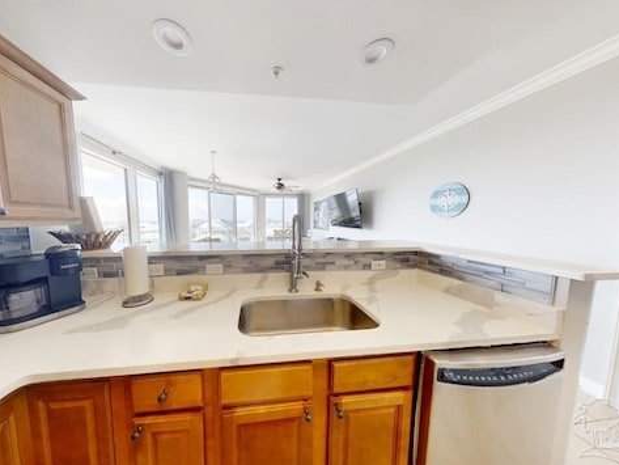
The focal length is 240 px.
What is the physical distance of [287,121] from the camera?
8.40 ft

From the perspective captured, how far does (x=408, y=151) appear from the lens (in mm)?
3677

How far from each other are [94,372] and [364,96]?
6.93ft

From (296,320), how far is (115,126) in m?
2.77

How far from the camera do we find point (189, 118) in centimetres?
225

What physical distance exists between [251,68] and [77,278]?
4.81ft

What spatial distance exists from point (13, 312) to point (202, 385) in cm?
82

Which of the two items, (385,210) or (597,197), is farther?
(385,210)

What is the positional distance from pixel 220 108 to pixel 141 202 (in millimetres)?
2572

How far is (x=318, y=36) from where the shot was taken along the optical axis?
1.20 meters

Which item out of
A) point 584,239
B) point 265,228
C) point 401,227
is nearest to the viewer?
point 584,239

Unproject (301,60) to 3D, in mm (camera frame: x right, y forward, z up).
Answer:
(-84, 1369, 981)

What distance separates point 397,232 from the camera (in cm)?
401

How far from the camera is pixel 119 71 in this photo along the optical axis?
4.04 ft

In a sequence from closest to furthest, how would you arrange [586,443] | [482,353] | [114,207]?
[482,353]
[586,443]
[114,207]

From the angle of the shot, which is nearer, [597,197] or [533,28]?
[533,28]

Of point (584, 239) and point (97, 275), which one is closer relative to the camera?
point (97, 275)

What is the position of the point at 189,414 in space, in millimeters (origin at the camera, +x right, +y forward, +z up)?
(-416, 720, -604)

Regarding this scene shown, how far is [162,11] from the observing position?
3.06 ft

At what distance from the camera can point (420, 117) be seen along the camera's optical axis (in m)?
2.75

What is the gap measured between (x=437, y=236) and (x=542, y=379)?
2.37m

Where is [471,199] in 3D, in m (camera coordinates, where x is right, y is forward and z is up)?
(1.60, 2.84, 0.34)

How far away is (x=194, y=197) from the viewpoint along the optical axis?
5664 mm
